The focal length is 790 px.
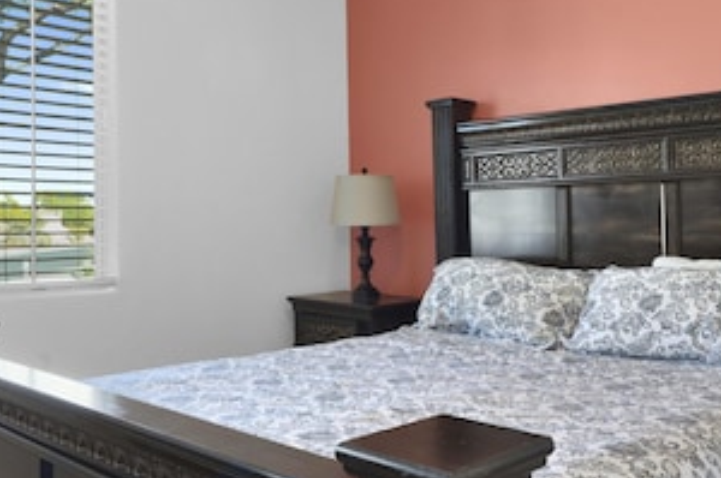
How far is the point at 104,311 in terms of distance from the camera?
3.55 m

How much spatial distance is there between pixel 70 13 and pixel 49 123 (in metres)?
0.48

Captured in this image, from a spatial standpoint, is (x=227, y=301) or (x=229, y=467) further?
(x=227, y=301)

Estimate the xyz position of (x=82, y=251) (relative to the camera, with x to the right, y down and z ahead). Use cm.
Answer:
(-113, 6, 354)

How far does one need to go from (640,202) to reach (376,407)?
5.21 feet

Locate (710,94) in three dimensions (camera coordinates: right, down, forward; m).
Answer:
(1.28, -0.53, 2.74)

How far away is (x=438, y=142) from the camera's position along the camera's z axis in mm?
3741

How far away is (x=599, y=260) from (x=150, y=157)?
2014 millimetres

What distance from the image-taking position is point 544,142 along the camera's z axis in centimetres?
332

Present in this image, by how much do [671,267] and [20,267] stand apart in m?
2.50

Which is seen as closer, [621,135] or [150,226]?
[621,135]

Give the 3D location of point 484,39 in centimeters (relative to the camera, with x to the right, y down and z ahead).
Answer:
(60, -94, 373)

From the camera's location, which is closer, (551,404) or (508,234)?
(551,404)

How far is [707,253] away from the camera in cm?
276

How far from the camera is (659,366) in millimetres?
2306

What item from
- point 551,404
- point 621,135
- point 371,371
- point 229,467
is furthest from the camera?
point 621,135

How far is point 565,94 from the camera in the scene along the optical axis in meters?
3.37

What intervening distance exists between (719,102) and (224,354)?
250cm

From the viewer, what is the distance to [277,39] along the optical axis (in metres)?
4.15

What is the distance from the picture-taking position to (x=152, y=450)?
1.40 m

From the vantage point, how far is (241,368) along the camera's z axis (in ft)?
8.21

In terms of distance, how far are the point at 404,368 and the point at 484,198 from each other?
1363mm

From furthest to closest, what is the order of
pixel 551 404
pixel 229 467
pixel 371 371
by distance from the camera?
pixel 371 371 > pixel 551 404 > pixel 229 467
